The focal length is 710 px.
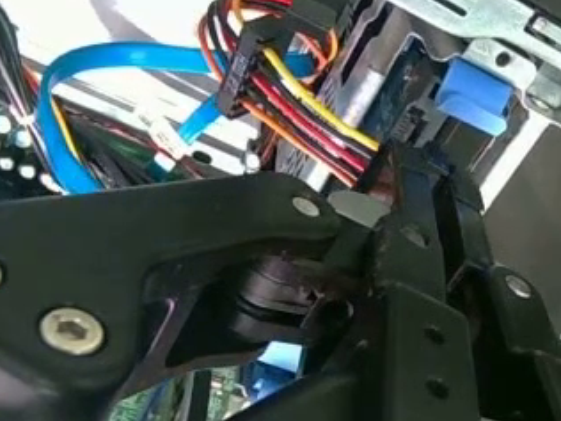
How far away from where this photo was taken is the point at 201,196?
0.10 m

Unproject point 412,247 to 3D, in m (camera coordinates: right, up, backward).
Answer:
(0.022, -0.006, -0.117)

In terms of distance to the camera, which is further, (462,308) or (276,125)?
(276,125)

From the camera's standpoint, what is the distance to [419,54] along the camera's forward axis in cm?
16.4

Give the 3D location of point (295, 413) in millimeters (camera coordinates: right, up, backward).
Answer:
(2, -22, -78)

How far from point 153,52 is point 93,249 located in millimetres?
121

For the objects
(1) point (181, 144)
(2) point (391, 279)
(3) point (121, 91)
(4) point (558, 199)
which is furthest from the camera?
(3) point (121, 91)

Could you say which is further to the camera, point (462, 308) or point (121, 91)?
point (121, 91)

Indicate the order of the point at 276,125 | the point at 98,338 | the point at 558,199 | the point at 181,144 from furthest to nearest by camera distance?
the point at 181,144 > the point at 558,199 > the point at 276,125 > the point at 98,338

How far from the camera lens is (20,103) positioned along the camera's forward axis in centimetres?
25.2

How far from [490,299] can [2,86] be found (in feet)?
0.63

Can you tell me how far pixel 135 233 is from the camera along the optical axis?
0.296 ft

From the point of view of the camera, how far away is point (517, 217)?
0.888 ft

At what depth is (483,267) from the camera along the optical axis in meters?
0.13

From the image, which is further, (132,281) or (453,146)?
(453,146)

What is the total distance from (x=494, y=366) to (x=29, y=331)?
6.7cm

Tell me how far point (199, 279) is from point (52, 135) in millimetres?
92

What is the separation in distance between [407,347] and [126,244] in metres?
0.04

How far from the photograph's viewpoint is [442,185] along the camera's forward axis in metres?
0.15

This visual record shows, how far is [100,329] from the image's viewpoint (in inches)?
2.94

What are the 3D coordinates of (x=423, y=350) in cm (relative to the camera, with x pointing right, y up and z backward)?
(1.8, -1.7, -8.5)

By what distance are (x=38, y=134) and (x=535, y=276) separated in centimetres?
18.2

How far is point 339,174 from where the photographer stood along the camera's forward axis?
16.7 centimetres
